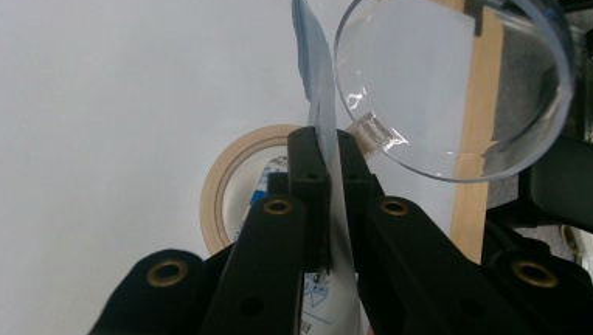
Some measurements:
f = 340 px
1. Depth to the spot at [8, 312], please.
0.201 m
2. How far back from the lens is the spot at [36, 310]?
0.204 m
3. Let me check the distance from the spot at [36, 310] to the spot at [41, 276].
0.020 m
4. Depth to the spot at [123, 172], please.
0.230 m
